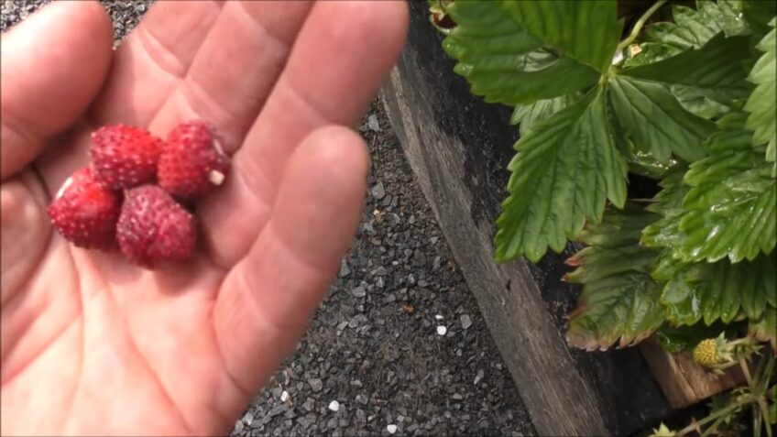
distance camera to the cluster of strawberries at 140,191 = 25.0 centimetres
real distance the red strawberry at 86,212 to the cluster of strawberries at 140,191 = 1.2 centimetres
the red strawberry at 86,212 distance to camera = 24.3 centimetres
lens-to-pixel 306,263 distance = 22.3 centimetres
